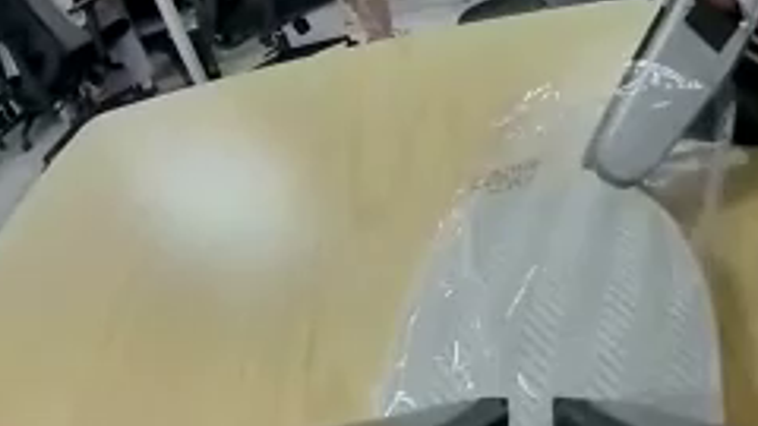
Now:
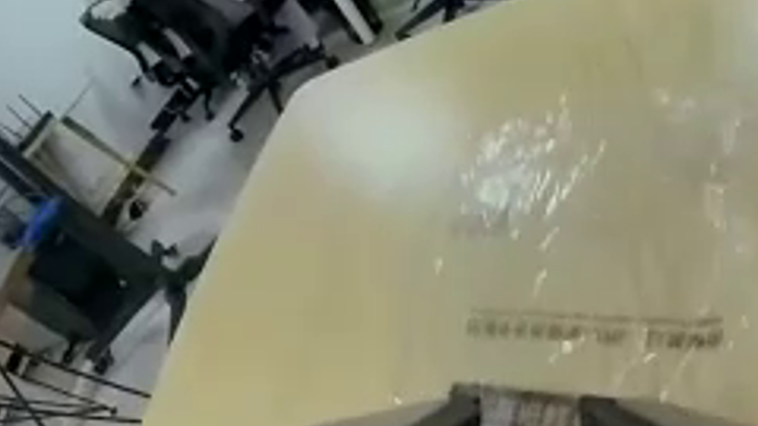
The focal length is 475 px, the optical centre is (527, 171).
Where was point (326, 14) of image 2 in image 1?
[165, 57]
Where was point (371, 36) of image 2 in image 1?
[204, 82]
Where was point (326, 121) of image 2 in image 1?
[104, 150]
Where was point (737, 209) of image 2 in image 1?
[391, 240]
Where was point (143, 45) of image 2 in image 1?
out of view
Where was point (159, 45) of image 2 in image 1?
out of view
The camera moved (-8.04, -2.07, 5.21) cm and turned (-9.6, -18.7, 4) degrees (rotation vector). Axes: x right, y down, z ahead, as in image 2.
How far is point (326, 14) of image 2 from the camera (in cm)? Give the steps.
In image 1: (165, 57)
Lens distortion: too large to triangulate
Estimated depth: about 288.1 cm
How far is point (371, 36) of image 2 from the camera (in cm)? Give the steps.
In image 1: (204, 82)
Lens distortion: too large to triangulate
Estimated depth: about 246.1 cm
